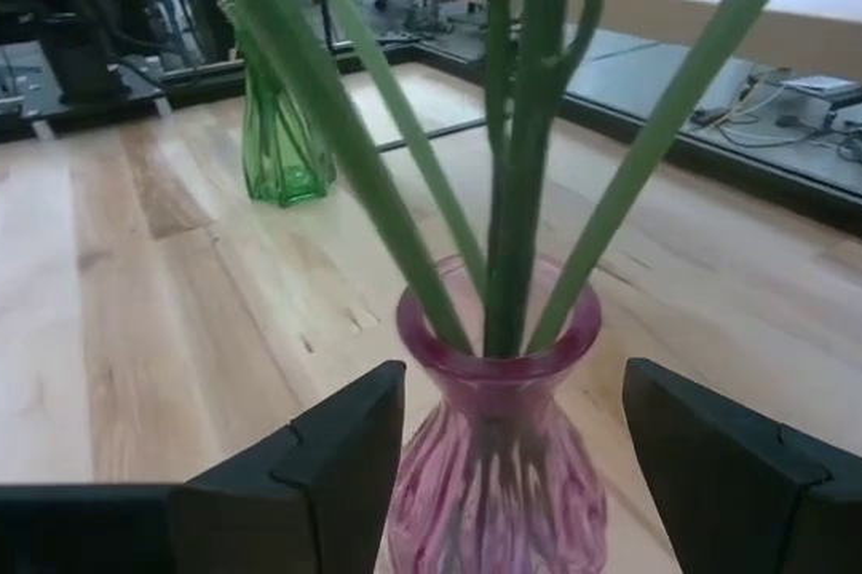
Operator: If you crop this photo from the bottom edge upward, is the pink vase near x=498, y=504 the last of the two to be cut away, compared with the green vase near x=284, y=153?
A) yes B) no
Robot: B)
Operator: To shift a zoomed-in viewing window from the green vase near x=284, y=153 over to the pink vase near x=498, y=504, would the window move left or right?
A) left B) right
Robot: B)
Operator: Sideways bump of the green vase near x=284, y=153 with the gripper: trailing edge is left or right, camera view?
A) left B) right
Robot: B)
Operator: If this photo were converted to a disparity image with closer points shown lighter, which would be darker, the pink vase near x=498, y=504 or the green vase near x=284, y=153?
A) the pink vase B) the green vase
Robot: B)
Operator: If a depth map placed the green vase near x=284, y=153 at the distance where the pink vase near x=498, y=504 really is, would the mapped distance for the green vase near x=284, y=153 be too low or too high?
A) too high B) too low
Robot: B)
